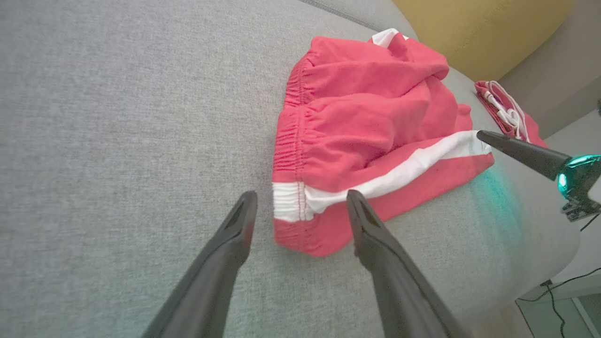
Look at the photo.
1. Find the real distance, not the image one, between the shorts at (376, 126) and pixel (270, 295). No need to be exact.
12 centimetres
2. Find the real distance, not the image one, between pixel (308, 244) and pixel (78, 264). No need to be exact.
11 centimetres
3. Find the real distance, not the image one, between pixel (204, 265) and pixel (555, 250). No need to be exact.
49 centimetres
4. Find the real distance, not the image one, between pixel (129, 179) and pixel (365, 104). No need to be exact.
14 centimetres
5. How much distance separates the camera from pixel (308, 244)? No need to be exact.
13 centimetres
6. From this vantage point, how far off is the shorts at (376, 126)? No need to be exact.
14 centimetres
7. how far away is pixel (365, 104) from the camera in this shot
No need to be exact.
14 centimetres
